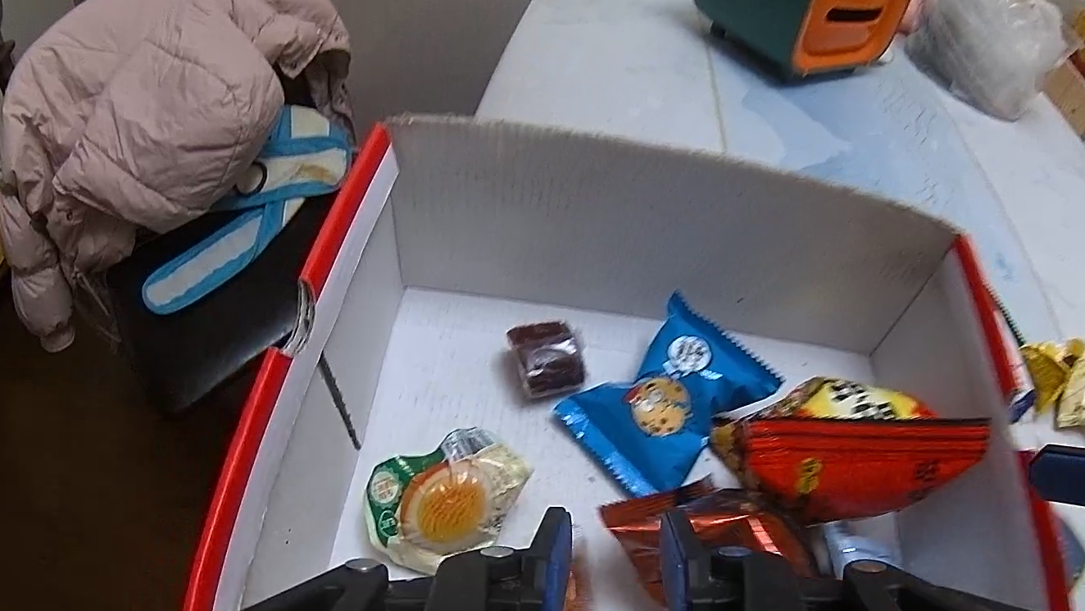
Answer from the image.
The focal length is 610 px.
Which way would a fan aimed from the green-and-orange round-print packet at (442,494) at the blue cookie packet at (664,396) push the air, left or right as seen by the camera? Right
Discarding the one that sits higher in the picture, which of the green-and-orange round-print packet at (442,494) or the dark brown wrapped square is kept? The green-and-orange round-print packet
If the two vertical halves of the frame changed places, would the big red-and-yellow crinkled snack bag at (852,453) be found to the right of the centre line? No
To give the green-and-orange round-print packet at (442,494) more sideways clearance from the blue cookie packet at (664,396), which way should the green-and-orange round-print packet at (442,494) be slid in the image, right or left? Left
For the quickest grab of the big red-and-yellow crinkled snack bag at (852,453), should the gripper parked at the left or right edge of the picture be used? Right
